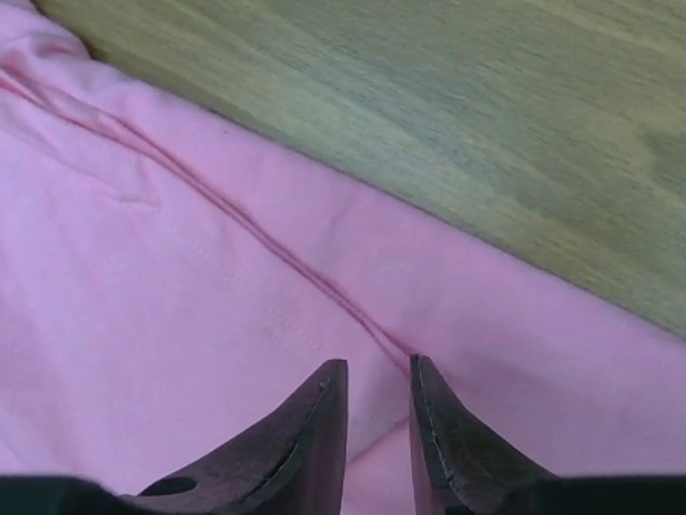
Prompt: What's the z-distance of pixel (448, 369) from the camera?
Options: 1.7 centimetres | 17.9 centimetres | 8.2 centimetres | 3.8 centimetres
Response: 17.9 centimetres

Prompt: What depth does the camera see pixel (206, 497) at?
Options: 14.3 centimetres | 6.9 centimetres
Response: 6.9 centimetres

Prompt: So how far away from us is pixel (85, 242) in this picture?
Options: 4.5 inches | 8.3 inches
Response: 8.3 inches

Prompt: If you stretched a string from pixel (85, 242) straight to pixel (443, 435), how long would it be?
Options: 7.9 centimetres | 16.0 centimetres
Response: 16.0 centimetres

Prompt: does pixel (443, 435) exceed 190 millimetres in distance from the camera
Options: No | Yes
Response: No

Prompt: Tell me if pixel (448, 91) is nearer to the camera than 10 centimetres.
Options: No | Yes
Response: No

